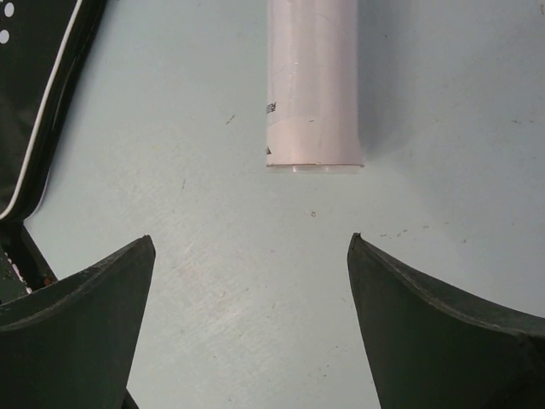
Q: How far does the TCP still need to travel forward to reach the level of the long white tube near [312, 110], in centimetres?
A: 11.1 cm
Q: Compared with the jaws, is the black racquet-shaped bag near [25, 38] on the left or the right?
A: left
Q: How far ahead of the fingertips is the black racquet-shaped bag, measured along the gripper's pointing direction, in centimetres?
A: 23.8 cm
Q: Say whether the long white tube near [312, 110] is left of the gripper. (yes/no)
A: no
